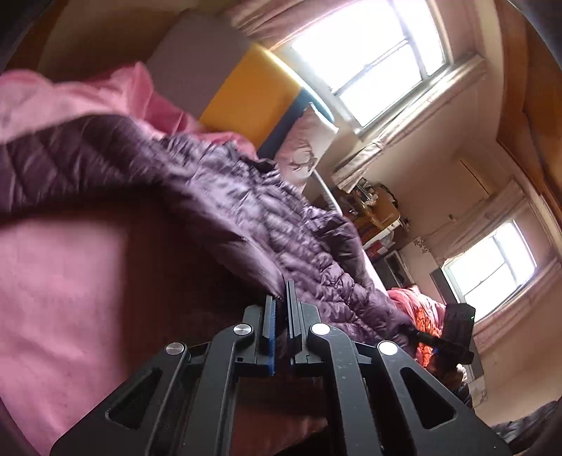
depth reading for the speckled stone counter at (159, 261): Can't see any speckled stone counter
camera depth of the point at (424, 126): 169.0cm
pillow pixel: (306, 147)
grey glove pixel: Not in the image
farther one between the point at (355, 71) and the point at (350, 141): The point at (350, 141)
